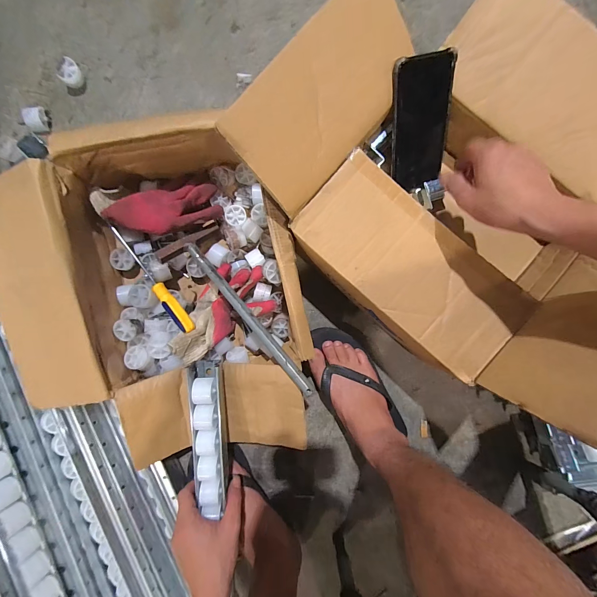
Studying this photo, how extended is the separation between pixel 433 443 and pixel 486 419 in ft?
0.365

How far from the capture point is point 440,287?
0.389 m

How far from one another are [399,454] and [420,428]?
0.682 ft

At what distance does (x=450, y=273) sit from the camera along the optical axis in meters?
0.387

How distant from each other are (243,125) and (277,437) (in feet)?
1.355

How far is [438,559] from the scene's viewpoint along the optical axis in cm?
21.9

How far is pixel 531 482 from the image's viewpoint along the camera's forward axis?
0.561 metres

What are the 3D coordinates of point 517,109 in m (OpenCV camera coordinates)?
(0.286, -0.248, 0.389)

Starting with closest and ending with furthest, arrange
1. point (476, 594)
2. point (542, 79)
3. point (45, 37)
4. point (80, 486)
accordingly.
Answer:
point (476, 594) → point (542, 79) → point (80, 486) → point (45, 37)

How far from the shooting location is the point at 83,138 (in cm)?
37.8

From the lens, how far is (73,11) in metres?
0.508

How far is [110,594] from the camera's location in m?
0.456

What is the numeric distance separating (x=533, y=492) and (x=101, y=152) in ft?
3.043

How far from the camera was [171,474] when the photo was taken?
1.588ft

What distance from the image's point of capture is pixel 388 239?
38.6 cm

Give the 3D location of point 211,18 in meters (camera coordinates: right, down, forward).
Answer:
(-0.153, -0.495, 0.526)

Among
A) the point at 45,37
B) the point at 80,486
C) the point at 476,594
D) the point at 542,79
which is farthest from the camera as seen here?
the point at 45,37

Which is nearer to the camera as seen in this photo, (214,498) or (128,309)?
(214,498)

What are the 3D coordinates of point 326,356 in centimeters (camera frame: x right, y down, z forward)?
(4.6, 9.6, 49.3)

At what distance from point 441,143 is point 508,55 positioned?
0.382 ft

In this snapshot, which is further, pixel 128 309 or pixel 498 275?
pixel 128 309

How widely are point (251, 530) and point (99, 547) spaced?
23.5 cm

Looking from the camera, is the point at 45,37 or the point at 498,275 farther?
the point at 45,37
